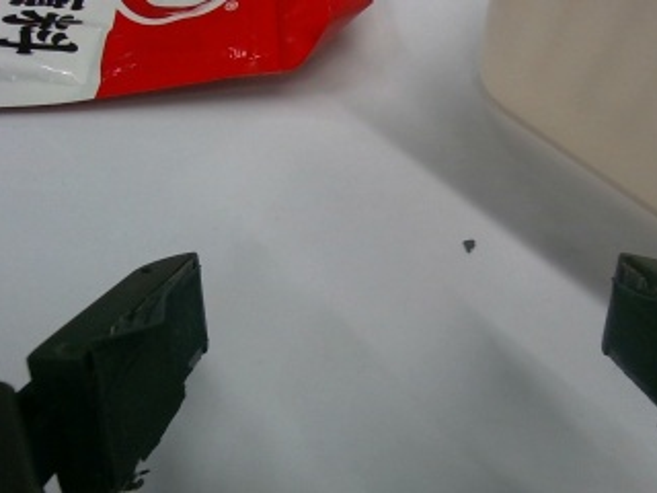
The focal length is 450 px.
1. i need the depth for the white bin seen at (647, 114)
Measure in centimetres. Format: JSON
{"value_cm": 11.2}
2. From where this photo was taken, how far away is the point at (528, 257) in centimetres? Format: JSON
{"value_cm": 13.4}
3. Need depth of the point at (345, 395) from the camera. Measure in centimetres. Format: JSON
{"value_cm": 11.8}
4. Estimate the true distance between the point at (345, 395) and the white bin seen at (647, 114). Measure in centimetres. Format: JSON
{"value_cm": 11.0}
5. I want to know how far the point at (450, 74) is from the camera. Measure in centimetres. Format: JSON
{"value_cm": 17.1}
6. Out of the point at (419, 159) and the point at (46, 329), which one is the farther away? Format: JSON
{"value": "point at (419, 159)"}
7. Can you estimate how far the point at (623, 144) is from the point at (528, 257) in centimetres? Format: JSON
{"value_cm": 4.3}
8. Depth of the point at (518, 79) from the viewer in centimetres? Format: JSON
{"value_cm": 14.0}
